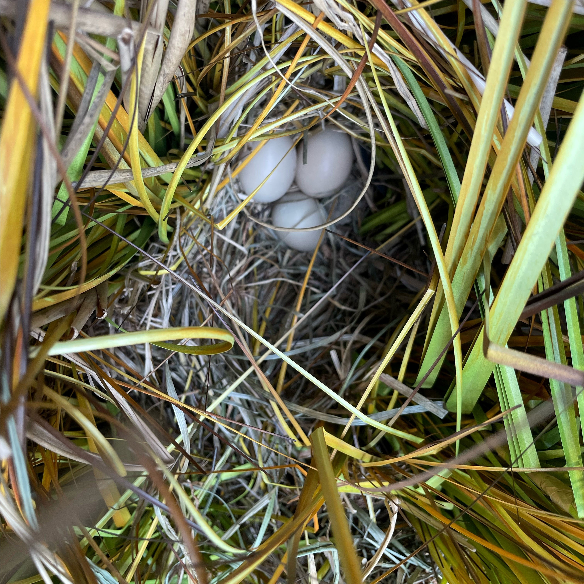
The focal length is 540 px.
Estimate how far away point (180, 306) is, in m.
0.38
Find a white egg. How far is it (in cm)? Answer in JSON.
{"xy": [324, 163], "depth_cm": 39.4}
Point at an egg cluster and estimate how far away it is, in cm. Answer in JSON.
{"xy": [306, 178], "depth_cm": 40.6}
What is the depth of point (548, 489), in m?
0.28
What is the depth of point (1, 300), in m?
0.21
